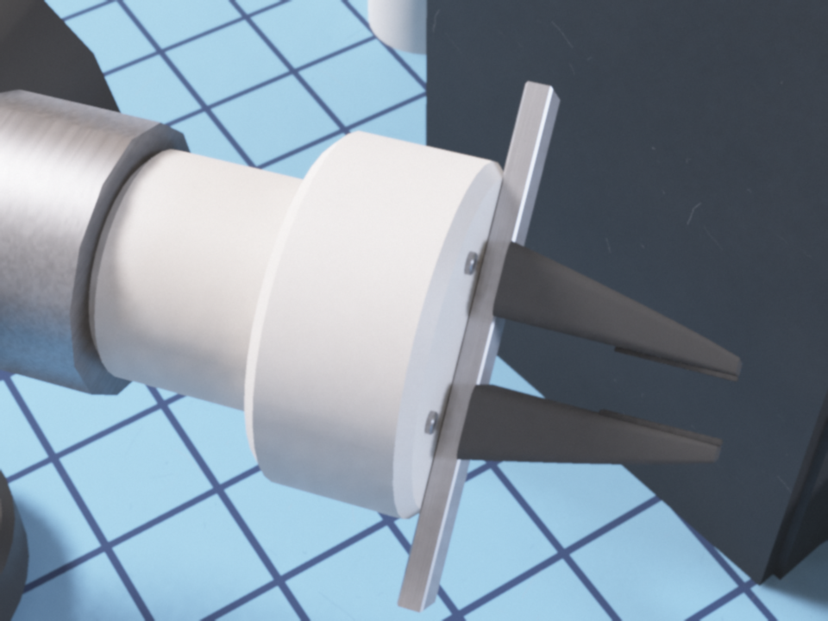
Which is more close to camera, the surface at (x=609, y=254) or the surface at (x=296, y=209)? surface at (x=296, y=209)
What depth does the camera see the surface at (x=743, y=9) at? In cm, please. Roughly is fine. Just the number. 43
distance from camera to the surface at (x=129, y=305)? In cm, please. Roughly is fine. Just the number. 33
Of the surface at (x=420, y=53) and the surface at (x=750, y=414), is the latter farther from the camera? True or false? False
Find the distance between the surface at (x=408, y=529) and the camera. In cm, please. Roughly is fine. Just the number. 61
